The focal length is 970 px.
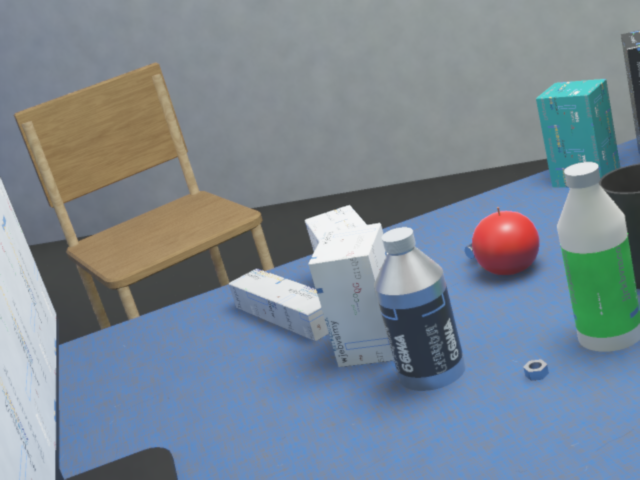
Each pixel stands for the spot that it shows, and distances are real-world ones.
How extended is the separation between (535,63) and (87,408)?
2783 mm

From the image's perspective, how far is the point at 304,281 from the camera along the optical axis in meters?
1.263

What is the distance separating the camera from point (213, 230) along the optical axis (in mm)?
2489

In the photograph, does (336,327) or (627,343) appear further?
(336,327)

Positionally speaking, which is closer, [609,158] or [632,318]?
[632,318]

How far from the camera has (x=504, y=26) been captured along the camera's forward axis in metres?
3.508

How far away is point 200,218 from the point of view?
2.608 metres

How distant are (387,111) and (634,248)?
2.803m

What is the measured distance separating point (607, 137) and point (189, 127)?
285.0 cm

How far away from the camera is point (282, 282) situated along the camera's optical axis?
118.6cm

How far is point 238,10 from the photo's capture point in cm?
371.6

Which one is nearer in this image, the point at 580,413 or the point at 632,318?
the point at 580,413

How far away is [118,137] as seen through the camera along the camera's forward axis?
105.93 inches

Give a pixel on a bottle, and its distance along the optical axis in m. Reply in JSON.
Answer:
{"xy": [417, 315], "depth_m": 0.911}

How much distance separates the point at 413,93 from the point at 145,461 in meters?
2.905

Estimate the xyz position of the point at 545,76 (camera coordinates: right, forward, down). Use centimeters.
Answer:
(82.2, 354.8, -59.6)

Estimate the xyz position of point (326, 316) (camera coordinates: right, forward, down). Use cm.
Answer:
(0.7, 100.6, 7.9)

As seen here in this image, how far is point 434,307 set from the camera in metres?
0.913
